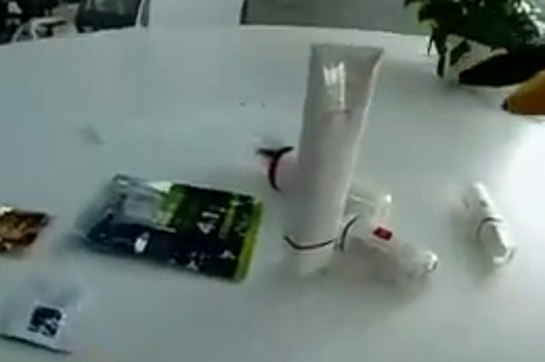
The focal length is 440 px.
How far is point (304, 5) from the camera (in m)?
3.281
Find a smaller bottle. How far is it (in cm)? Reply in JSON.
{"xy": [489, 229], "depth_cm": 44.5}
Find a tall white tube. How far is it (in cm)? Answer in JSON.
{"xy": [340, 78], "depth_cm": 27.5}
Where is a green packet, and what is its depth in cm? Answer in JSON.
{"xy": [195, 229], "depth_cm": 37.4}
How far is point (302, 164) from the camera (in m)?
0.308
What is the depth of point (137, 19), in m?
1.773
